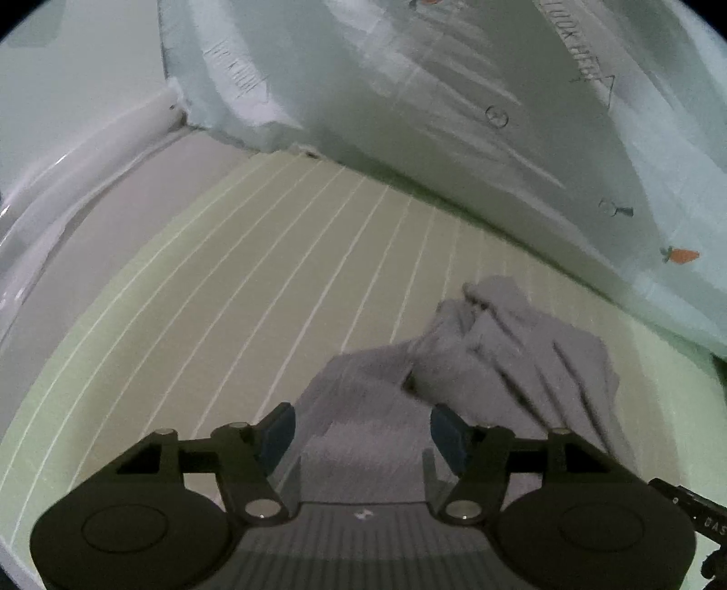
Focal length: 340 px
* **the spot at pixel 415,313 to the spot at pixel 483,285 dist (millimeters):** 87
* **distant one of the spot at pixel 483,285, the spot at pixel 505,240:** spot at pixel 505,240
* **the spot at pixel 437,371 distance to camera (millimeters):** 262
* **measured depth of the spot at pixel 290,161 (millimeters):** 443
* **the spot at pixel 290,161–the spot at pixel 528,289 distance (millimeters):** 374
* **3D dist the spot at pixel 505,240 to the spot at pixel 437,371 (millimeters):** 265
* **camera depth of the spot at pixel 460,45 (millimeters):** 272
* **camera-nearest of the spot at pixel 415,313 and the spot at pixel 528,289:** spot at pixel 415,313
